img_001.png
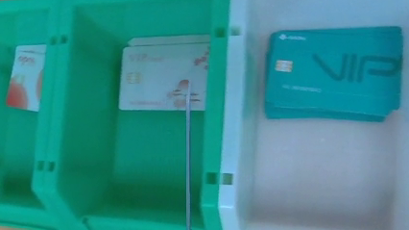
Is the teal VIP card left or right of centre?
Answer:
Right
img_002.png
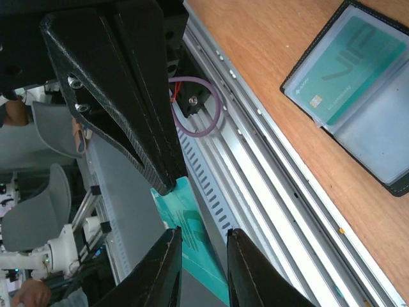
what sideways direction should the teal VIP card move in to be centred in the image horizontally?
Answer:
Left
